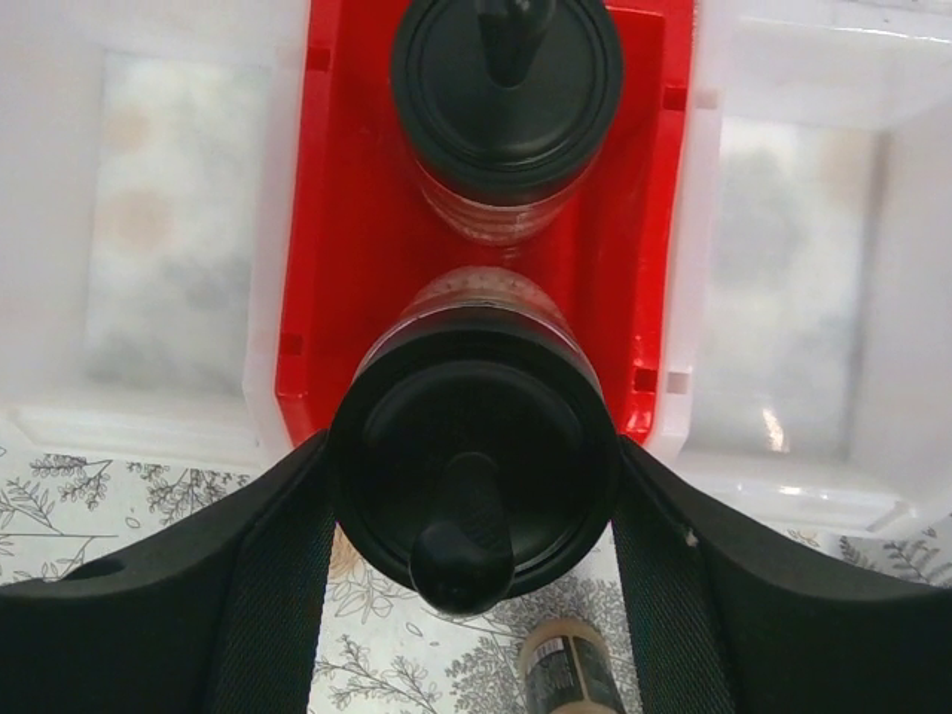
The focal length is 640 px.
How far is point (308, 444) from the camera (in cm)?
13.4
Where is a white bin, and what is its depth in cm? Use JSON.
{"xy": [879, 115], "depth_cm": 26.1}
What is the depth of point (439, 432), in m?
0.13
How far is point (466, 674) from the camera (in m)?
0.29
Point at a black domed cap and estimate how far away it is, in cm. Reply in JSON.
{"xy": [507, 140], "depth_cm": 16.7}
